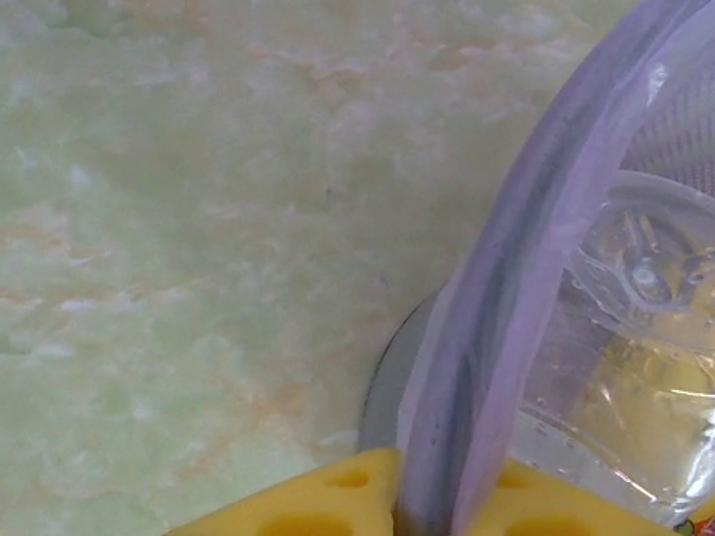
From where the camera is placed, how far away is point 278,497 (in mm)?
75

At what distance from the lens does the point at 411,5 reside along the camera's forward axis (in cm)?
39.4

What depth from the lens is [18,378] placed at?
333mm

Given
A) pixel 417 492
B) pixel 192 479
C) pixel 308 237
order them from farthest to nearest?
pixel 308 237, pixel 192 479, pixel 417 492

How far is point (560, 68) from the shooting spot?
15.66 inches

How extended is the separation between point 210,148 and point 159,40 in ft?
0.24

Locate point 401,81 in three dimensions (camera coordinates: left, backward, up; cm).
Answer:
(-2.8, -38.4, 11.6)

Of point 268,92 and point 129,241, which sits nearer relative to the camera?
point 129,241

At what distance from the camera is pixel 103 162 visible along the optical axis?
1.168 feet

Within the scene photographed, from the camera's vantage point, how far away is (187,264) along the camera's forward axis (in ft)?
1.15

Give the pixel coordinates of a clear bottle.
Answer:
(669, 360)

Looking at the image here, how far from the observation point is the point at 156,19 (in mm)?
373

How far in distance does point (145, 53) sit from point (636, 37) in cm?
33.2

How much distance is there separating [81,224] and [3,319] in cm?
6.1

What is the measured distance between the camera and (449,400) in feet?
0.25

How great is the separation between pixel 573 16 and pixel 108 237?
32.5cm

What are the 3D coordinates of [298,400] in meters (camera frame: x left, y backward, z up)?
(0.031, -0.345, -0.072)
